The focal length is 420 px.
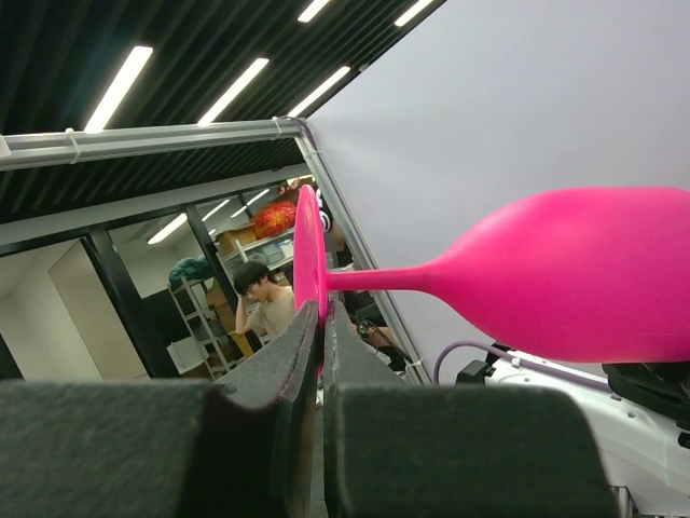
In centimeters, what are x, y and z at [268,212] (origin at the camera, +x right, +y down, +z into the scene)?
(-80.2, -48.6, 462.5)

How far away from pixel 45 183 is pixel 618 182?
151.59 inches

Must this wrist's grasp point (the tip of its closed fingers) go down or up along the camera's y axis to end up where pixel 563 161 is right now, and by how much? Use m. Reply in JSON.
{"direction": "up", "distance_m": 0.173}

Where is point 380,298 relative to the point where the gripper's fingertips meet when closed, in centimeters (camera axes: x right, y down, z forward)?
(9.2, 7.4, 78.9)

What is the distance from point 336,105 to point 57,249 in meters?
4.364

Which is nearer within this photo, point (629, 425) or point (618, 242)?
point (618, 242)

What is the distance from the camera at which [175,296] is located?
4555mm

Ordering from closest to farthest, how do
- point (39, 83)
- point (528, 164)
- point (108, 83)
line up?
point (528, 164) → point (39, 83) → point (108, 83)

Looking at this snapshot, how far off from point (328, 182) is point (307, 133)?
4.67 inches

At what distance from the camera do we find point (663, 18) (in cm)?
55.5

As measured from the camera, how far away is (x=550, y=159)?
0.682m

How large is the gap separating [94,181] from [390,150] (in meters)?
3.589

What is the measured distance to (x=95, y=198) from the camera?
388.0 centimetres

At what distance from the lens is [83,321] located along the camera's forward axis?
4186 millimetres

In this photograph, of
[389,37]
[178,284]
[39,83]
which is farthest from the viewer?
[178,284]

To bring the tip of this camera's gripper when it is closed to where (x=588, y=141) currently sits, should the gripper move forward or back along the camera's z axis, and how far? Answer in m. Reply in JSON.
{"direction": "forward", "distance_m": 0.495}

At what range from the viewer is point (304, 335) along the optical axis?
0.109 meters

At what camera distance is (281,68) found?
3.108 meters

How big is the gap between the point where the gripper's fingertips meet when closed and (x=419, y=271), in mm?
46

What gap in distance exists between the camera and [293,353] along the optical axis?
3.76 inches

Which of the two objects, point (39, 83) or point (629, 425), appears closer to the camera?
point (629, 425)

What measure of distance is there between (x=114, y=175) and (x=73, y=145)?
11.730 feet

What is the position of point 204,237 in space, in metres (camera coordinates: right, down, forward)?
(-1.510, -0.201, 4.602)

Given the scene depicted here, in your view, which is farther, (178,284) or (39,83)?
(178,284)

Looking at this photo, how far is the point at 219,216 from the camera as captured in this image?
189.02 inches

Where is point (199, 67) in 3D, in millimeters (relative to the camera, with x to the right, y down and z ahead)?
(-890, -1183, 2612)

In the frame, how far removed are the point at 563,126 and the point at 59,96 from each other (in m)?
2.558
